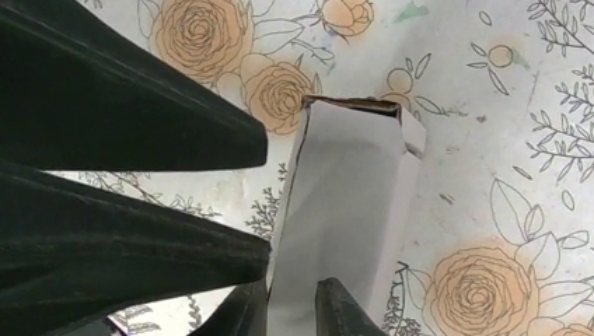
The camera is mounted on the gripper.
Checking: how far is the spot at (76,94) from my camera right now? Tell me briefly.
It's about 10.5 cm away.
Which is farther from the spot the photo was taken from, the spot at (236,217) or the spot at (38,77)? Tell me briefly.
That's the spot at (236,217).
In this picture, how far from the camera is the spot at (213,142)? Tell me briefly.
The depth is 12.2 cm.
